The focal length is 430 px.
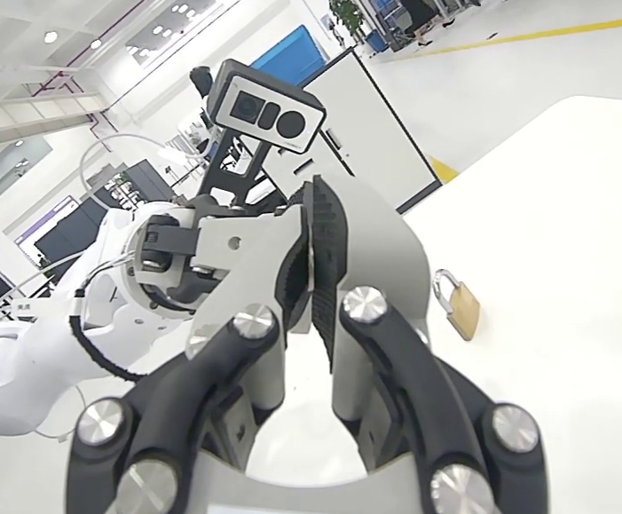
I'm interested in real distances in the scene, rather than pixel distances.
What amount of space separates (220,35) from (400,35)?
2627 mm

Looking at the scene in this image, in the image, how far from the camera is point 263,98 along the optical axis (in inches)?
9.64

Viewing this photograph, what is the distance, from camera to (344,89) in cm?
203.7

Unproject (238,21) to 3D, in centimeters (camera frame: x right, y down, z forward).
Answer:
(-103.5, -348.1, 583.4)

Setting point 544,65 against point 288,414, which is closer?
point 288,414

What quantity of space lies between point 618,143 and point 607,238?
0.494 ft

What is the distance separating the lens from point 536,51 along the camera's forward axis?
121.31 inches

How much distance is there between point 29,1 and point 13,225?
120.88 inches

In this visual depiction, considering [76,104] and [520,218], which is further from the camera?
[76,104]

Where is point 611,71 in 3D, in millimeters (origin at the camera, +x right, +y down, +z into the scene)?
(1611, -978, 2153)

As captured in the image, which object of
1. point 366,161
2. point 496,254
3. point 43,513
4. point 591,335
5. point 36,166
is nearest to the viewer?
point 591,335

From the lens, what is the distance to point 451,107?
11.173 feet

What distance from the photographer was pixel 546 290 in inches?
15.29

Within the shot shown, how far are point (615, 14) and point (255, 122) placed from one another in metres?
3.49

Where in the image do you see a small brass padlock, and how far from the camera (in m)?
(461,309), 0.407 m

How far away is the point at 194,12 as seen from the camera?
19.197ft

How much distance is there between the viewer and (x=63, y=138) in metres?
5.68

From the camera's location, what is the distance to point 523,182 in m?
0.53
